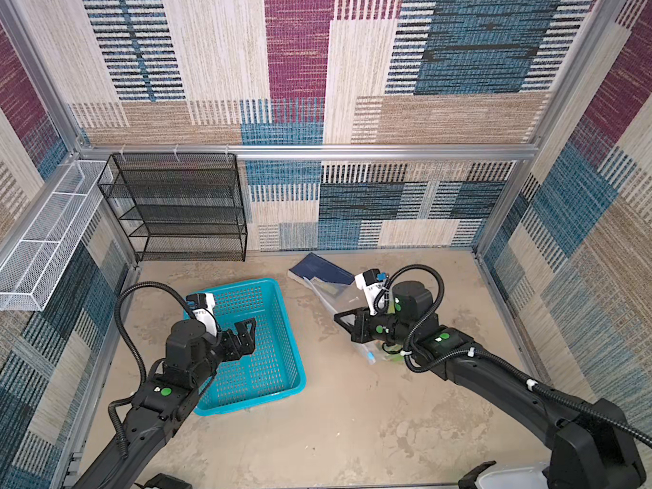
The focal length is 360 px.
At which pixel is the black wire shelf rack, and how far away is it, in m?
(171, 207), 1.120 m
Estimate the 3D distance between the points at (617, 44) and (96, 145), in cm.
119.1
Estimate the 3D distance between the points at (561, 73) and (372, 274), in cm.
66.2
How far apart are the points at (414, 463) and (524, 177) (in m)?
0.823
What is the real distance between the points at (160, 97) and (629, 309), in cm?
110.2
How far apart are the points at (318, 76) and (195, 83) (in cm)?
28.2
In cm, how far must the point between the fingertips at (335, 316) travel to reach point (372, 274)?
13.8
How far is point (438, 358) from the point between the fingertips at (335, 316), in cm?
26.3
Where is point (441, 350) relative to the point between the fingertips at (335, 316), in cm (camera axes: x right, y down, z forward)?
14.9, 3.7, -21.7
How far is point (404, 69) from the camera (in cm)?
81.8
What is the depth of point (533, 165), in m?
0.983
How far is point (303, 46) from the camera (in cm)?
78.0
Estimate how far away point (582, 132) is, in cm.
81.8
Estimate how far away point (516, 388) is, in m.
0.500
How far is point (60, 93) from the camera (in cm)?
84.6
